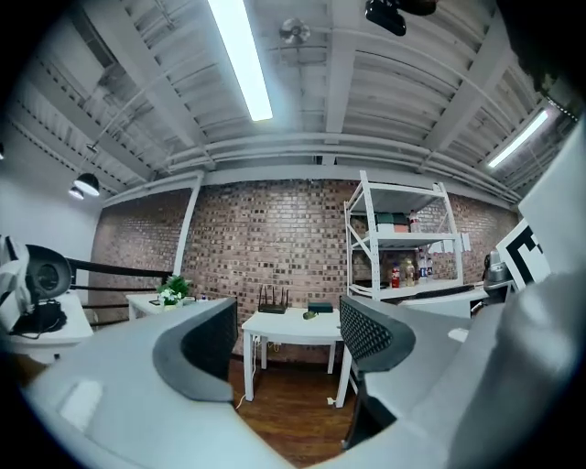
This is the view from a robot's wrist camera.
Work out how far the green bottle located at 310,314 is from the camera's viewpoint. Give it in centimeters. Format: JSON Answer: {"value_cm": 106.8}
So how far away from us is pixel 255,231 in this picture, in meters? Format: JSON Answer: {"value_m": 1.663}
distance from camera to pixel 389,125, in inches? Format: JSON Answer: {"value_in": 54.4}
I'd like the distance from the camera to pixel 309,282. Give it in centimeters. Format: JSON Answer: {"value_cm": 145.2}
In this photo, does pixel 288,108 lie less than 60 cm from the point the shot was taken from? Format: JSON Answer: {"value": false}
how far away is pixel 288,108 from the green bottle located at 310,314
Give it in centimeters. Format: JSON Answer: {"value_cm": 224.1}
